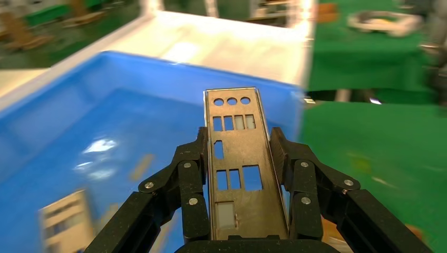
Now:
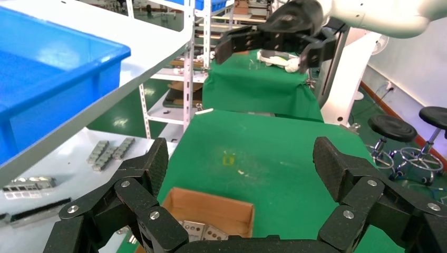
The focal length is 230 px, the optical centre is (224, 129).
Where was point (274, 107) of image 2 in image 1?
[378, 81]
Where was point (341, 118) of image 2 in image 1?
out of view
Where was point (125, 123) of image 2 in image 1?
hidden
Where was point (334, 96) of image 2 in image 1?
out of view
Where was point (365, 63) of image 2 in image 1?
out of view
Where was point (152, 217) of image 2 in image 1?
on the gripper
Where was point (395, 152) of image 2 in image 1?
out of view
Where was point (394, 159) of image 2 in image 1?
out of view
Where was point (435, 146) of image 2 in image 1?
out of view
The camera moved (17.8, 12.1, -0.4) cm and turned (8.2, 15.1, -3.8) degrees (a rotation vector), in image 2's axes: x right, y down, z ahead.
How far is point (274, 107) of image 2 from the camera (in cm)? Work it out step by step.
In image 1: (378, 81)
Lens distortion: small
With the camera's turn undone = (378, 81) rotated by (-8.2, -15.1, 3.8) degrees = (302, 125)
Shift in x = 302 - 274 = 28 px
Pixels from centre = 302 - 224 = 78 px
Depth = (focal length * move right - pixels from centre * move ahead) / shift = (230 * 17.8 - 78 * (-0.4)) / 28 = (4094 - (-31.2)) / 28 = 4125.2 / 28 = 147.3 cm
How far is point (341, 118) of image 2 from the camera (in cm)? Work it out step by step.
In image 1: out of view, so can't triangulate
Depth ~ 202.1 cm
